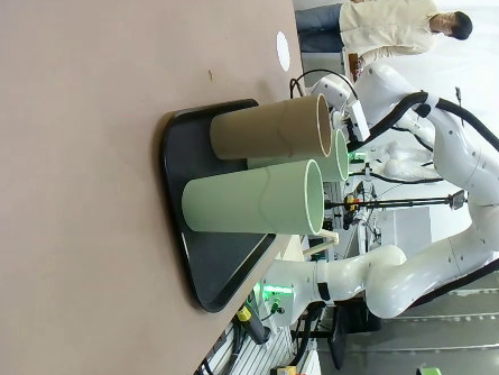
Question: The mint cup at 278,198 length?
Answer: 167 mm.

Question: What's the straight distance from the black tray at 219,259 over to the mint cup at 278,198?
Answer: 219 mm.

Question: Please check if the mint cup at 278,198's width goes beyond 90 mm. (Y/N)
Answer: N.

